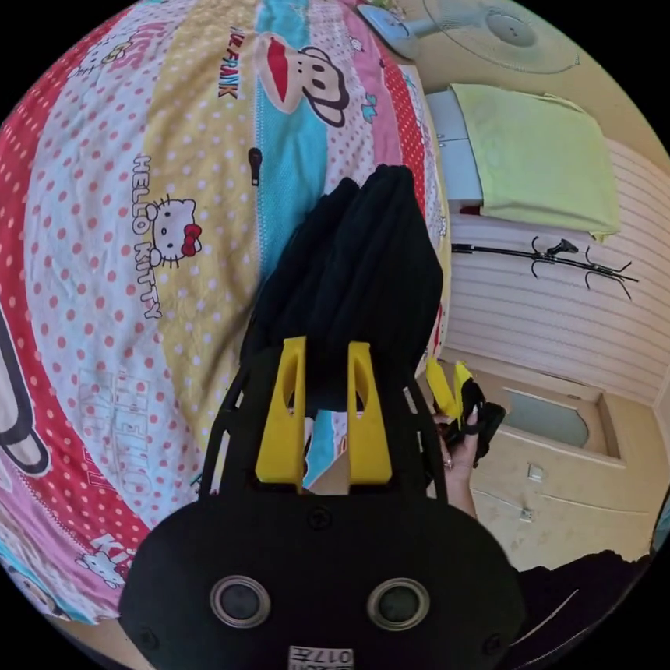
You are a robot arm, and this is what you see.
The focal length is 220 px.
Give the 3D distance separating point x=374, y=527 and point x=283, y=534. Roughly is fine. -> 0.02 m
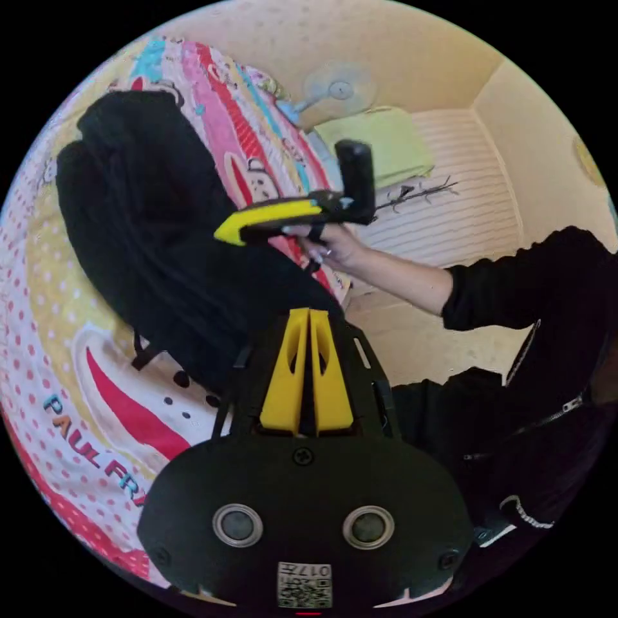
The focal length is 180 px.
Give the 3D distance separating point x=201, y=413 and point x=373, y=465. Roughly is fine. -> 0.20 m
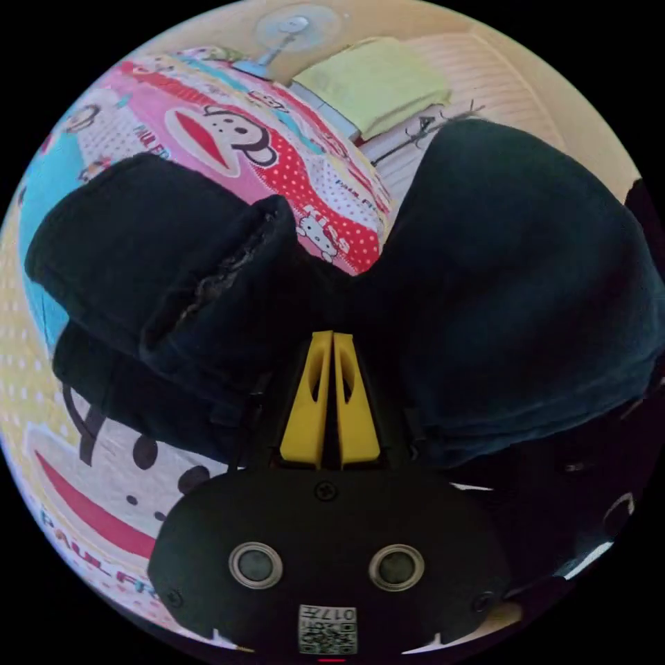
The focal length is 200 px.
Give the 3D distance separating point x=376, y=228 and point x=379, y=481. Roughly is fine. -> 0.65 m
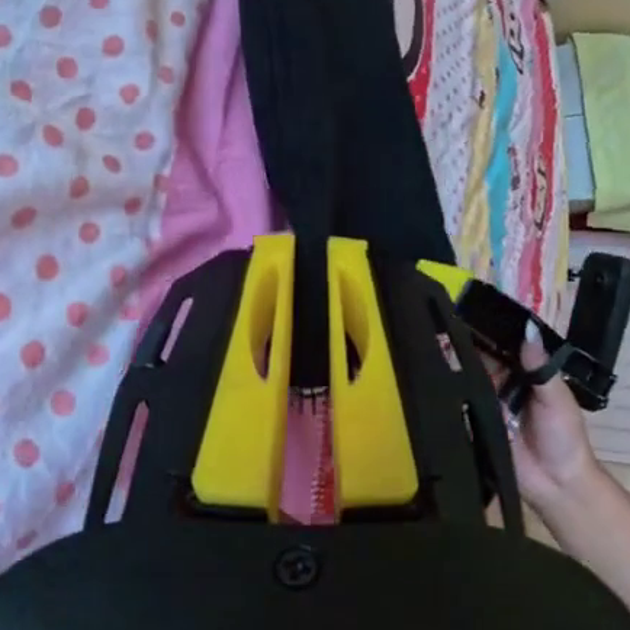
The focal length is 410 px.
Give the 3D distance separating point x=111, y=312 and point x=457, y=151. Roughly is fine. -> 0.44 m
